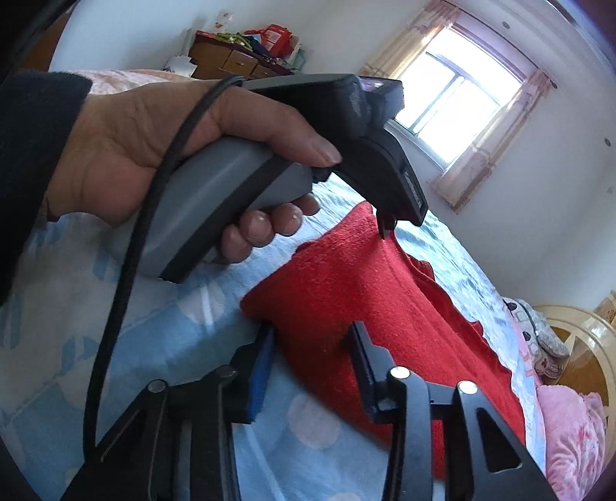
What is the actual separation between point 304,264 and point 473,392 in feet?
0.330

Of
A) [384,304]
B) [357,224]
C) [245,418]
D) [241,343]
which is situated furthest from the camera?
[357,224]

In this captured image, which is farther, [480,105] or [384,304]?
[480,105]

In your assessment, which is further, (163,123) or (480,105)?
(480,105)

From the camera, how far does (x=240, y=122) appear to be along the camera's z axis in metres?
0.079

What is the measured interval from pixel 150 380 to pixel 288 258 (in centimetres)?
12.8

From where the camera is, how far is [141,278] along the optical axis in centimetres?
9.5

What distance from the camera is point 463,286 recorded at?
46.0 centimetres

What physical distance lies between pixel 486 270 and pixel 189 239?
91.51 inches

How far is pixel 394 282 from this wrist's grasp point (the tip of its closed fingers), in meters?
0.092

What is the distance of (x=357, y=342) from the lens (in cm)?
9.9

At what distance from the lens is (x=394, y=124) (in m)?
1.794

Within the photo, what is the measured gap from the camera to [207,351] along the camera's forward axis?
93 mm

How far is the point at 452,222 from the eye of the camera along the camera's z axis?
178.3 centimetres

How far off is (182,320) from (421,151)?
222.5 centimetres

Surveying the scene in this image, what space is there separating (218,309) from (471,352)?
0.280 m

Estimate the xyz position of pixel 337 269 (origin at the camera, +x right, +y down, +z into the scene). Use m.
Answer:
(0.016, 0.002, 0.140)

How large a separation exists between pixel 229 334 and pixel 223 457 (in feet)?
0.227

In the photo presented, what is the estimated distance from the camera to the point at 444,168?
1713 millimetres

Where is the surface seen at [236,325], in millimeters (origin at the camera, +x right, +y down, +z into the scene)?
(-37, 30, 112)

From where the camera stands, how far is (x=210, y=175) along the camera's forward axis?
8.5 centimetres

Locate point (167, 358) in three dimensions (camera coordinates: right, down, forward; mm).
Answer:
(-59, 39, 80)

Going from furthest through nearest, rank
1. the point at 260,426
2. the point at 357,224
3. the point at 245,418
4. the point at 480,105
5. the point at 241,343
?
the point at 480,105 → the point at 357,224 → the point at 241,343 → the point at 260,426 → the point at 245,418

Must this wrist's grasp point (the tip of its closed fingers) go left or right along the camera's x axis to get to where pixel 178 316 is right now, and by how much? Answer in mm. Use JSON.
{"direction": "left", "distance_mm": 63}

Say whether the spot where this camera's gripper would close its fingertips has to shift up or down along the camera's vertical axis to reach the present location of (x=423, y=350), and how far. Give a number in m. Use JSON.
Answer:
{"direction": "down", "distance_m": 0.026}

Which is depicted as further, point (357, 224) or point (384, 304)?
point (357, 224)

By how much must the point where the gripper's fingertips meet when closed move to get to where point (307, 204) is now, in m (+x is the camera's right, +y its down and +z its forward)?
(-0.003, -0.074, 0.016)
